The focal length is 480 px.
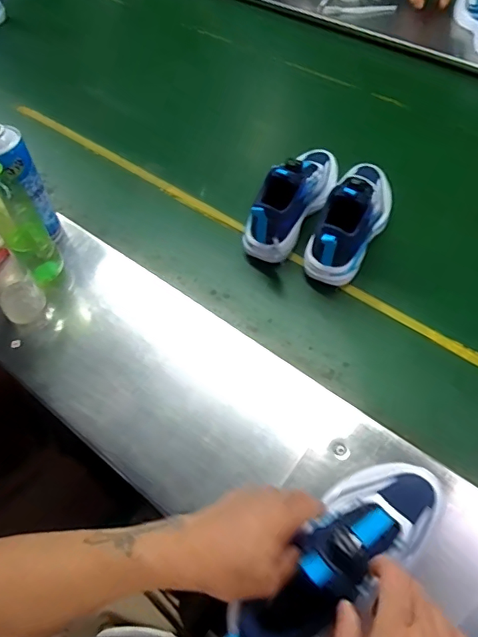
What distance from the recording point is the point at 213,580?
39.4 centimetres

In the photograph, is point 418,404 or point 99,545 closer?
point 99,545

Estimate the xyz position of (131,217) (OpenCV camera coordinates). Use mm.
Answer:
(-193, -180, 839)

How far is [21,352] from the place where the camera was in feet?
2.182

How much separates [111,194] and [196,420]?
1.581 feet

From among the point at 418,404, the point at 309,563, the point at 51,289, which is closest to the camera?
the point at 309,563

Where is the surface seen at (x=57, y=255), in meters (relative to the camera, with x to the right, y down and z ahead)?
(-0.271, -0.094, 0.700)

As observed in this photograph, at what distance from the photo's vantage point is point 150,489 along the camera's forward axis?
0.556 metres

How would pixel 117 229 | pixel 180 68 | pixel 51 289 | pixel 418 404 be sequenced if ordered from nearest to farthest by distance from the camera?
pixel 418 404, pixel 51 289, pixel 117 229, pixel 180 68

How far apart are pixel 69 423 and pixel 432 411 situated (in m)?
0.458

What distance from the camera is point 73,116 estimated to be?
1117 millimetres

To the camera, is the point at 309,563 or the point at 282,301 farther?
the point at 282,301

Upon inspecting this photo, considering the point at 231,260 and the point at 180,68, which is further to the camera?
the point at 180,68

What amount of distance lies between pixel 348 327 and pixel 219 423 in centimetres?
24.1

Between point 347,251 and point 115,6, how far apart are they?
1.394 metres

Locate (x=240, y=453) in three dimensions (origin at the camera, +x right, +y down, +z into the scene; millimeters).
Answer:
(1, 154, 554)

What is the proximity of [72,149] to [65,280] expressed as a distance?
0.343 metres

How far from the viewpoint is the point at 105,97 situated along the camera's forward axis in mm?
1141

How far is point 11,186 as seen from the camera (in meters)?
0.620

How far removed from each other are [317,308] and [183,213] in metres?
0.295

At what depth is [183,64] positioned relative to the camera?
4.156ft

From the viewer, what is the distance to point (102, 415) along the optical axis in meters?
0.601

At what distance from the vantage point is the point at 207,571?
0.394 m
